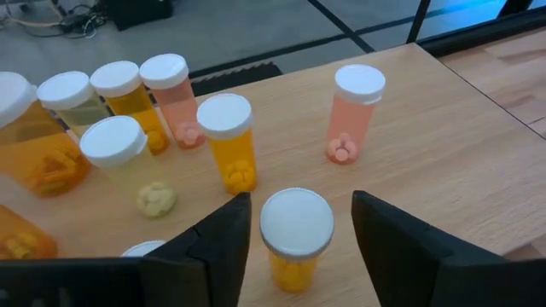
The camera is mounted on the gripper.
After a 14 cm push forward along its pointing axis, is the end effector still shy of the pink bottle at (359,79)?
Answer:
No
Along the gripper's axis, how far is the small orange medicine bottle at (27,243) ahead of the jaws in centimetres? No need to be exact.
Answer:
2 cm more.
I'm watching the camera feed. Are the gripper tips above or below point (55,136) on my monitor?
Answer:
The gripper tips appear below point (55,136) in the frame.
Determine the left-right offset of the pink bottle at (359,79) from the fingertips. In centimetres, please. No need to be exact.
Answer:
Should be 3 cm to the right.
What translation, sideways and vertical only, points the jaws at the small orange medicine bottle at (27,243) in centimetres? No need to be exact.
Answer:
Jog 14 cm to the left and 4 cm down.
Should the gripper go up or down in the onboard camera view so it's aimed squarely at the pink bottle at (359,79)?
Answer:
Camera frame says up.
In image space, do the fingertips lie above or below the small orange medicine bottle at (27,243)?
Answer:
In the picture, the fingertips are above the small orange medicine bottle at (27,243).
